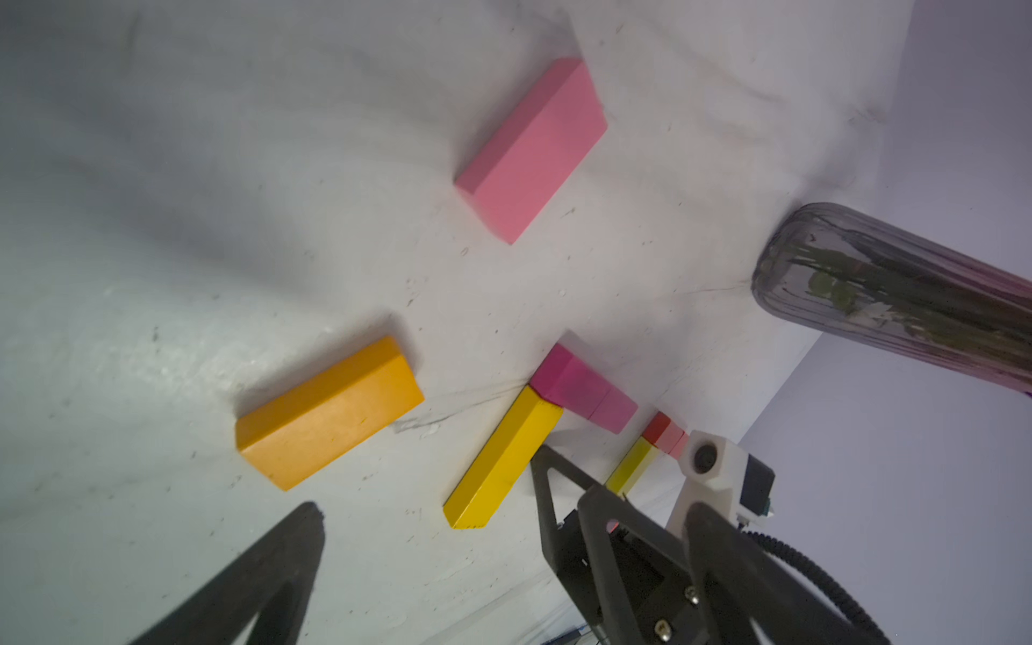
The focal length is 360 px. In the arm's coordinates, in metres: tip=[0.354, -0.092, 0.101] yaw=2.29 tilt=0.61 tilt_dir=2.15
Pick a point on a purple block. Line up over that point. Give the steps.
Purple block: at (567, 384)
Spot straight below the gripper: (410, 376)
Gap right in the picture ≈ 0.089 m
Gap up in the picture ≈ -0.049 m
Picture right, in the arm's axes = (cos(yaw), sin(yaw)) = (cos(2.29), sin(2.29)) = (-0.659, 0.752)
Picture up, in the arm's axes = (-sin(yaw), cos(yaw)) = (-0.752, -0.659)
Move = gap right × picture right + gap up × picture up = 0.089 × (-0.659, 0.752) + (-0.049) × (-0.752, -0.659) = (-0.022, 0.099) m
Target = tip + move = (0.354, -0.092) + (-0.022, 0.099) = (0.332, 0.007) m
Length of the move = √((-0.022)² + 0.099²) = 0.101 m
Already lined up (within 0.02 m)? 0.101 ≥ 0.02, so no
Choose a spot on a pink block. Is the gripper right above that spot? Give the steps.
Pink block: at (546, 137)
Spot straight below the gripper: (410, 376)
Gap right in the picture ≈ 0.062 m
Gap up in the picture ≈ 0.076 m
Picture right, in the arm's axes = (cos(yaw), sin(yaw)) = (cos(2.29), sin(2.29)) = (-0.659, 0.752)
Picture up, in the arm's axes = (-sin(yaw), cos(yaw)) = (-0.752, -0.659)
Move = gap right × picture right + gap up × picture up = 0.062 × (-0.659, 0.752) + 0.076 × (-0.752, -0.659) = (-0.098, -0.003) m
Target = tip + move = (0.354, -0.092) + (-0.098, -0.003) = (0.256, -0.095) m
Length of the move = √((-0.098)² + (-0.003)²) = 0.098 m
Lined up (within 0.02 m)? 0.098 ≥ 0.02, so no
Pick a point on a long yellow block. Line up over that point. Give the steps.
Long yellow block: at (643, 453)
Spot straight below the gripper: (410, 376)
Gap right in the picture ≈ 0.211 m
Gap up in the picture ≈ -0.197 m
Picture right, in the arm's axes = (cos(yaw), sin(yaw)) = (cos(2.29), sin(2.29)) = (-0.659, 0.752)
Picture up, in the arm's axes = (-sin(yaw), cos(yaw)) = (-0.752, -0.659)
Move = gap right × picture right + gap up × picture up = 0.211 × (-0.659, 0.752) + (-0.197) × (-0.752, -0.659) = (0.009, 0.288) m
Target = tip + move = (0.354, -0.092) + (0.009, 0.288) = (0.363, 0.196) m
Length of the move = √(0.009² + 0.288²) = 0.288 m
Already lined up (within 0.02 m)? 0.288 ≥ 0.02, so no
